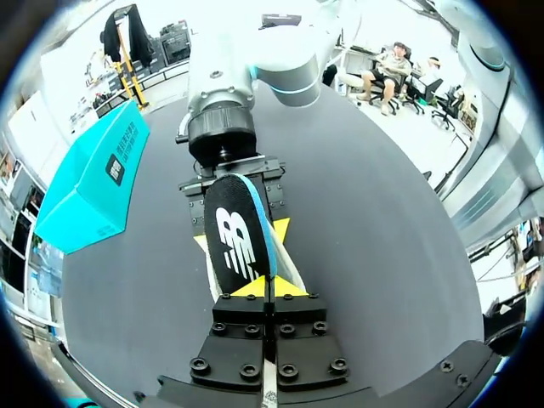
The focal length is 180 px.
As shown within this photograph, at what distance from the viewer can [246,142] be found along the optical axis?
0.167 meters

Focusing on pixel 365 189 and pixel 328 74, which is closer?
pixel 365 189

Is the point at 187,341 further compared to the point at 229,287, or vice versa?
the point at 187,341

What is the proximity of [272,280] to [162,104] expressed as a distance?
814 millimetres

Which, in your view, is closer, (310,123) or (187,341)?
(187,341)

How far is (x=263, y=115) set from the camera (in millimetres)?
432

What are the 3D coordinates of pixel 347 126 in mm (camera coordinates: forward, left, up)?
(400, -198, 212)

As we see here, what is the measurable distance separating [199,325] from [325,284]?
180mm

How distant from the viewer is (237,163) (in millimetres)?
205

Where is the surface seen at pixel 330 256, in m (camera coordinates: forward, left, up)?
(0.235, -0.083, -0.067)

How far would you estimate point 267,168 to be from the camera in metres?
0.207

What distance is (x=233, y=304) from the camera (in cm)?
7.8

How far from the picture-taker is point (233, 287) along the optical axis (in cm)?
13.0

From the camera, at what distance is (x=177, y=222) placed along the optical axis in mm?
274

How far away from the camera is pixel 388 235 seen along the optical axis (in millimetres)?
244

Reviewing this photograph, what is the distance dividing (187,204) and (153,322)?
8.26 inches

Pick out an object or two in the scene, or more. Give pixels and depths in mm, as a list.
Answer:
- insole [240,238]: 122 mm

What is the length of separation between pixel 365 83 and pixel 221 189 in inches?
112.91
